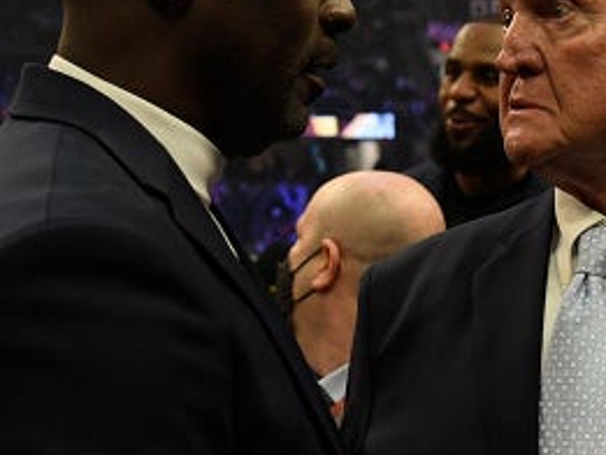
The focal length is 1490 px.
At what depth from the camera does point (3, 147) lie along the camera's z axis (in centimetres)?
129

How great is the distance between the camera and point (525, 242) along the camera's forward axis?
1.73 metres

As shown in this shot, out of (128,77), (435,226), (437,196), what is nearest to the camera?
(128,77)

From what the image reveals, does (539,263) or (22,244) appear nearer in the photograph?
(22,244)

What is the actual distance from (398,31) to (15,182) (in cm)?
1220

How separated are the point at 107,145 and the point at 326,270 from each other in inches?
48.9

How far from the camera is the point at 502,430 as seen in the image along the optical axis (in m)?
1.56

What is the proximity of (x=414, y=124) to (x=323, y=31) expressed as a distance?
1134 cm

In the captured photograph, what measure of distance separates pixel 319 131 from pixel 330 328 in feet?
32.5

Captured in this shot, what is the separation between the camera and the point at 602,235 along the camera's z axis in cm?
165

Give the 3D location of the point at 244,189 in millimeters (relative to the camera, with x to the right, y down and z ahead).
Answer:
(-465, -310, 12112)

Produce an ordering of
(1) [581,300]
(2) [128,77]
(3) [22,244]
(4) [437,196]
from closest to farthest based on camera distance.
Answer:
(3) [22,244] → (2) [128,77] → (1) [581,300] → (4) [437,196]

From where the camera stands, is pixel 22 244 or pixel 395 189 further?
pixel 395 189

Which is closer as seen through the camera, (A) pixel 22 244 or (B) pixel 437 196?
(A) pixel 22 244

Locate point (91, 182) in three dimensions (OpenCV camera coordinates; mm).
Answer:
(-165, -36, 1191)

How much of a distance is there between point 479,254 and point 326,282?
74 centimetres

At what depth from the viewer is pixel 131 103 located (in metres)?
1.30

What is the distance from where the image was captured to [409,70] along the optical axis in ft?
42.6

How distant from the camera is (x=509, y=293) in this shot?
1.67 metres

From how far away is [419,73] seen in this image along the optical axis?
12966mm

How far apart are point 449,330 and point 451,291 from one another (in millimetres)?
61

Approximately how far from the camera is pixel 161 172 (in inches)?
49.8

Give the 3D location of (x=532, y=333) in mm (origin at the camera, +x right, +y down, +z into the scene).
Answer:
(252, 116, 1620)
